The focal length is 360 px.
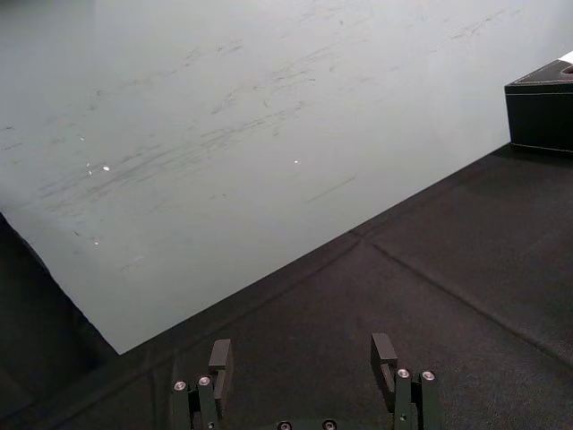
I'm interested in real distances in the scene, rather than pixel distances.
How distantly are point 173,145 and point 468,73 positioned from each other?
641mm

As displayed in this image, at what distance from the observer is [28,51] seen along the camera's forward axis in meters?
0.56

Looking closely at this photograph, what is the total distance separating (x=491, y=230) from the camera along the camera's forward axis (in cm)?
44.1

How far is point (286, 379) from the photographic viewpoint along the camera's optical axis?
390mm

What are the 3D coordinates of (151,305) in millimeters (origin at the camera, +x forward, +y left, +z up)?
(711, 277, -181)

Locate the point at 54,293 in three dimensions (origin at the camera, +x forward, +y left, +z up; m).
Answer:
(0.635, 0.425, -0.141)

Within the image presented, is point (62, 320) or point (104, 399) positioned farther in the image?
point (62, 320)

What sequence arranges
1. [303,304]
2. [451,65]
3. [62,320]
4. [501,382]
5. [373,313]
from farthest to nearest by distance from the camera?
[451,65]
[62,320]
[303,304]
[373,313]
[501,382]

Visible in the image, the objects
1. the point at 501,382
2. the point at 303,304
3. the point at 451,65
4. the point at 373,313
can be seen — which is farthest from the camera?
the point at 451,65

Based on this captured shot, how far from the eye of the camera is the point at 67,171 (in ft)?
1.98

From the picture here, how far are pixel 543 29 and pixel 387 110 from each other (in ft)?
1.38

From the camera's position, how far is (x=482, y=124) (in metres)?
0.82

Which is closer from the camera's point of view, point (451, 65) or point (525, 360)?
point (525, 360)

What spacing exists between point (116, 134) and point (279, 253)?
15.12 inches

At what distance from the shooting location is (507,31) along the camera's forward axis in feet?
2.50

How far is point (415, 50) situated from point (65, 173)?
2.291 feet

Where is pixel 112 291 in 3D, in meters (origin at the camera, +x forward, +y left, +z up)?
(0.682, 0.342, -0.148)

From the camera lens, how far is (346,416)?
1.020 feet

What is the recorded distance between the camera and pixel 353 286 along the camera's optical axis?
48.4cm

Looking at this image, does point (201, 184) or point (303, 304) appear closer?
point (303, 304)

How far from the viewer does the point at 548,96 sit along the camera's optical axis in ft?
1.58

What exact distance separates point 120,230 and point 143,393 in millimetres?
300

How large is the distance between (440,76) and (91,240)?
2.521 feet
